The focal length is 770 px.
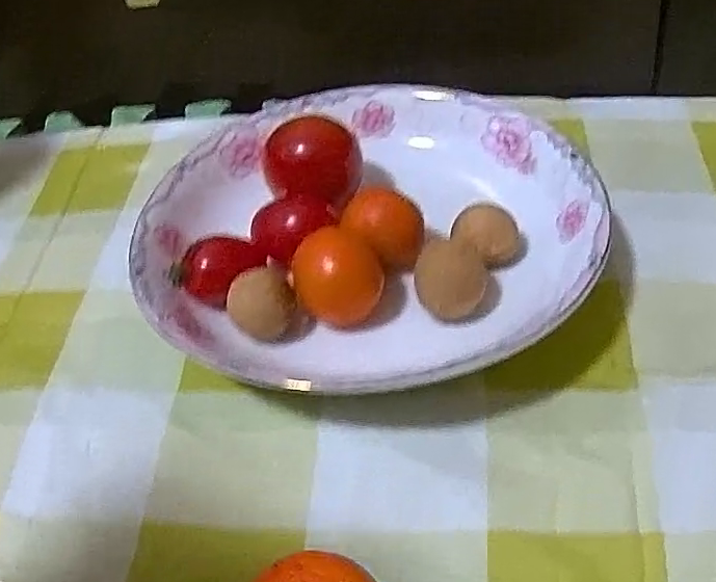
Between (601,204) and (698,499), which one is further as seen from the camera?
(601,204)

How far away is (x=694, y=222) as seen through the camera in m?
0.321

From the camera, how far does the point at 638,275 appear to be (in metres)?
0.301

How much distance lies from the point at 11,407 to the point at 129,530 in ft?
0.270

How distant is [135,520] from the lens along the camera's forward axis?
0.791ft

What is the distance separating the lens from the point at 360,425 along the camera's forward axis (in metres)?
0.261

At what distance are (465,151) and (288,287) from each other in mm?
117

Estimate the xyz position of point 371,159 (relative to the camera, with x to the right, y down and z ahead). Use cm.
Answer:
(0.7, -6.1, 35.5)

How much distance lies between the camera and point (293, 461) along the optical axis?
0.829 feet

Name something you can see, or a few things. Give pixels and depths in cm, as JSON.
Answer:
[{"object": "tablecloth", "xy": [566, 477], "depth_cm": 23.7}]

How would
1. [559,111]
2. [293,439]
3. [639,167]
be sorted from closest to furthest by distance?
[293,439]
[639,167]
[559,111]

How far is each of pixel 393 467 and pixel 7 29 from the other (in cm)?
35.0

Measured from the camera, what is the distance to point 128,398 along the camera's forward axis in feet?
0.922

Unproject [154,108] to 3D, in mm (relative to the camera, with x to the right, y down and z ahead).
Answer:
(-117, -111, 439)

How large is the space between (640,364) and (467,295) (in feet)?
0.225

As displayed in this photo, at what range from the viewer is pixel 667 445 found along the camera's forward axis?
9.50 inches

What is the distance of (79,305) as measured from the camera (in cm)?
32.3

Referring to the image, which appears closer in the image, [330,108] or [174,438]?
[174,438]
